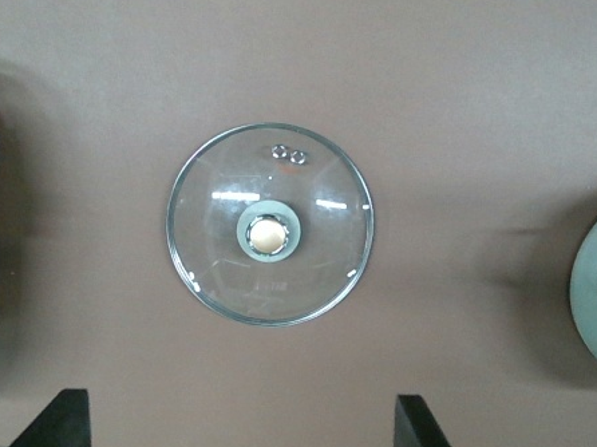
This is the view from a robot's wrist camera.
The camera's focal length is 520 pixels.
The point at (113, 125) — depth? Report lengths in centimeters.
58.1 centimeters
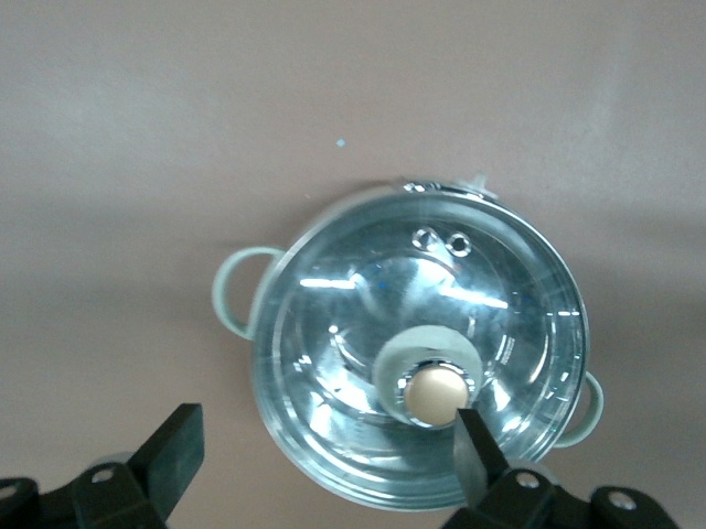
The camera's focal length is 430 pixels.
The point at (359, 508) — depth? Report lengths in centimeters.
47.2 centimeters
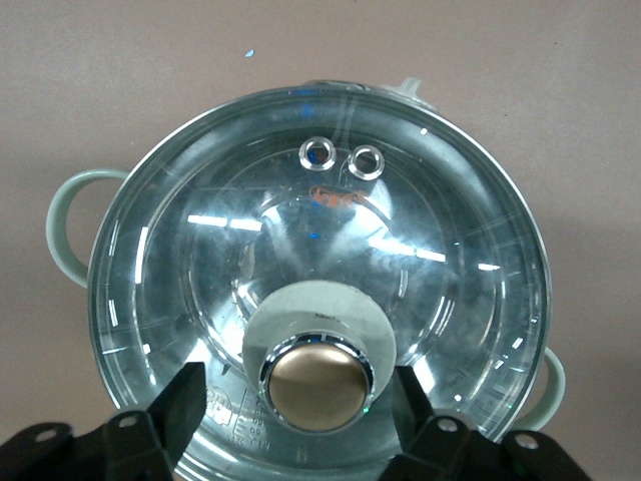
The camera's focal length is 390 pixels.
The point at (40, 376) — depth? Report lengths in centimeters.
35.5 centimeters
